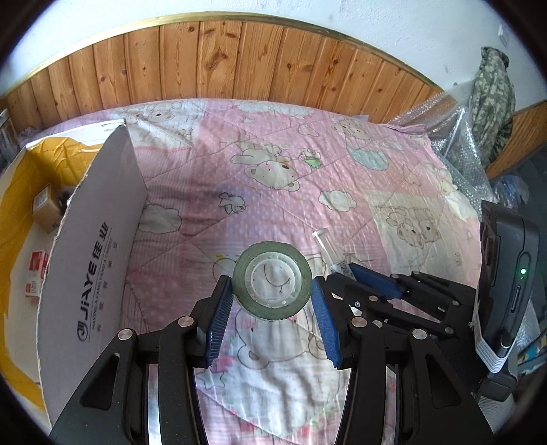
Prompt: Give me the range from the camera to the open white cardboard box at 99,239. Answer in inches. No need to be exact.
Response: 5 in

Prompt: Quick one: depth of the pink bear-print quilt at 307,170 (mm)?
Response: 313 mm

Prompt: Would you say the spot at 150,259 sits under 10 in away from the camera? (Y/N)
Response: Y

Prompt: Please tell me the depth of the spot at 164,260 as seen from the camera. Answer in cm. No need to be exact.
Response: 21 cm

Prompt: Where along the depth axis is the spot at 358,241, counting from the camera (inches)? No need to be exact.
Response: 10 in

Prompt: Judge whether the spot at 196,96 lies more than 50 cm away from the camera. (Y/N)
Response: N

